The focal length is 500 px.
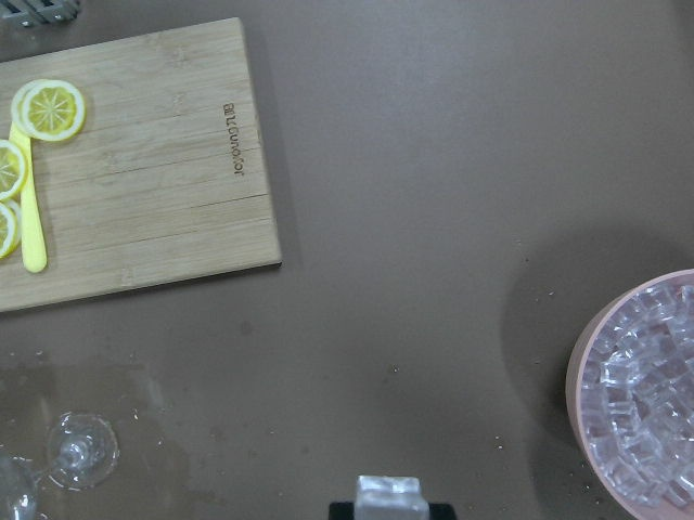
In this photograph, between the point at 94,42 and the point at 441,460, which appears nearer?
the point at 441,460

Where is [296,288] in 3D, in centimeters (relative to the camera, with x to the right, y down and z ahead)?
(-4.9, 2.9, 47.2)

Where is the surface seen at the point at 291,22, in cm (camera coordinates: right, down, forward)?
(-5.6, -23.2, 49.1)

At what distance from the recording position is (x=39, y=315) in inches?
18.88

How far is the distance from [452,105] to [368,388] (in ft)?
0.915

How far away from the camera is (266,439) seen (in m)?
0.463

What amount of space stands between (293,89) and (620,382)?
388mm

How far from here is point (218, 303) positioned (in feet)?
1.554

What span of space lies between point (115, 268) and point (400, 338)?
0.272m

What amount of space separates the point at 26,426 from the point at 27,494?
0.063 m

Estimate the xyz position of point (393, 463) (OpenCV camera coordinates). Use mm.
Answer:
(41, 187, 456)

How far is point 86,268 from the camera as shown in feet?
1.524

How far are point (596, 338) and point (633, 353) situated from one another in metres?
0.048

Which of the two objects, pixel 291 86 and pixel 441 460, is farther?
pixel 291 86

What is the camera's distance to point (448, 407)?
1.503ft

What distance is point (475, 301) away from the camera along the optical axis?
464 millimetres

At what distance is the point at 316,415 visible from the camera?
1.517ft

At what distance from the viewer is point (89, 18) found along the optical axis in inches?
19.47

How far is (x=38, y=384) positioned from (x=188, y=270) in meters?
0.183

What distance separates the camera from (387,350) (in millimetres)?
464
